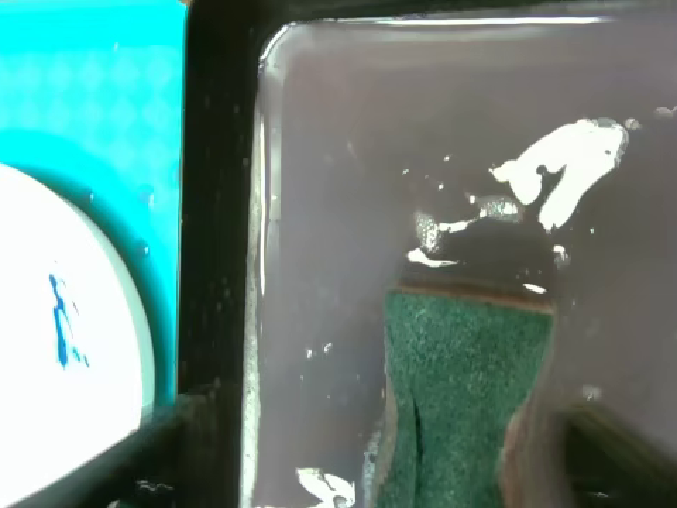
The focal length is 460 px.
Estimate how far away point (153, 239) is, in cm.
19.9
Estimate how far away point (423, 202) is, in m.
0.17
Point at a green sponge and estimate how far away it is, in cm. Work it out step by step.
Position in the image: (468, 337)
Endpoints: (387, 396), (522, 405)
Size in pixels = sqrt((522 - 387)^2 + (405 - 396)^2) = 135 px
Actual size ≈ 4.4 cm
Depth = focal length * actual size / size in pixels = 460 * 4.4 / 135 = 15.0 cm
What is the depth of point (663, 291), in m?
0.15
